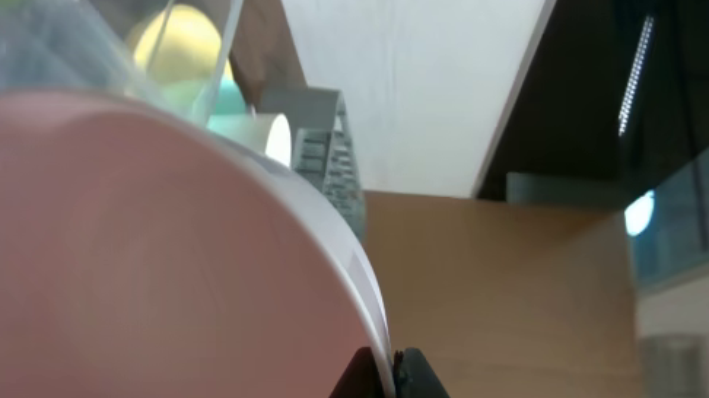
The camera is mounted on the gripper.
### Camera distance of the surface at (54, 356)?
It's roughly 13.3 cm from the lens.

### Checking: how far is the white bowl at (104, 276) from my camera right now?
13.2 cm from the camera.

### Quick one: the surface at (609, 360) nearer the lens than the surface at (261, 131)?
No.

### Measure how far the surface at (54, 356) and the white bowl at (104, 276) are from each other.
Somewhere around 2.6 cm.

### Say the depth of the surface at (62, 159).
Roughly 10.9 cm.

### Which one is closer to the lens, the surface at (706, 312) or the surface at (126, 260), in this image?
Pretty sure it's the surface at (126, 260).

